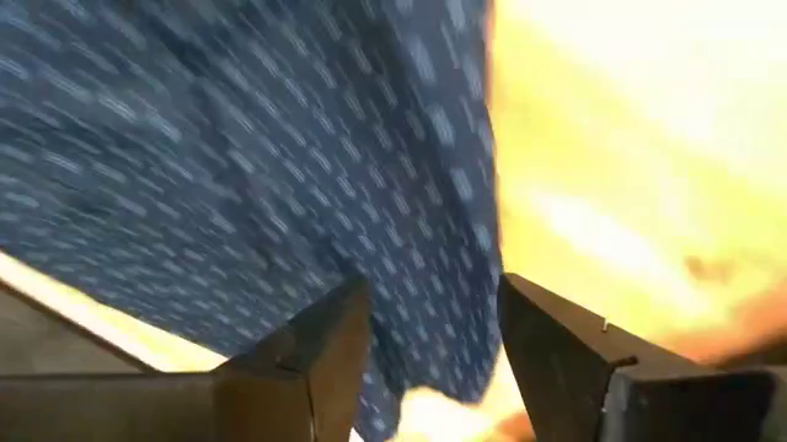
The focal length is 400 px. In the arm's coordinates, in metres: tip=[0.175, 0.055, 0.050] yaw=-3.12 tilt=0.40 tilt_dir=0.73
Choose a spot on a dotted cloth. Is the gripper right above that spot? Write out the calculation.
Dotted cloth: at (247, 139)
Spot straight below the gripper: (474, 186)
Error right in the image ≈ -0.098 m
Error up in the image ≈ 0.007 m
Image right, in the arm's axes = (cos(yaw), sin(yaw)) = (cos(-3.12), sin(-3.12)) = (-1.000, -0.022)
Image up, in the arm's axes = (-sin(yaw), cos(yaw)) = (0.022, -1.000)
Move = error right × image right + error up × image up = -0.098 × (-1.000, -0.022) + 0.007 × (0.022, -1.000) = (0.098, -0.005) m
Target = tip + move = (0.175, 0.055) + (0.098, -0.005) = (0.273, 0.050) m
Distance to move = √(0.098² + (-0.005)²) = 0.098 m
Lined up (within 0.02 m)? 0.098 ≥ 0.02, so no
